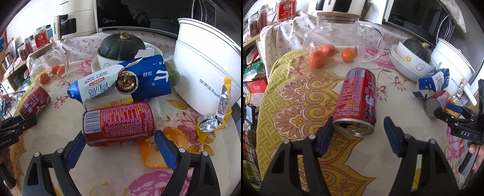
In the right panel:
the red drink can located at (357, 101) depth estimate = 3.7 inches
distance from camera to the spot at (294, 143) = 2.4 inches
front-most of the spot at (431, 128), the spot at (361, 170) = The spot at (361, 170)
the spot at (415, 115) camera distance = 6.7 inches
the spot at (297, 77) depth (from camera) = 5.9 inches
the spot at (405, 110) camera depth = 6.7 inches
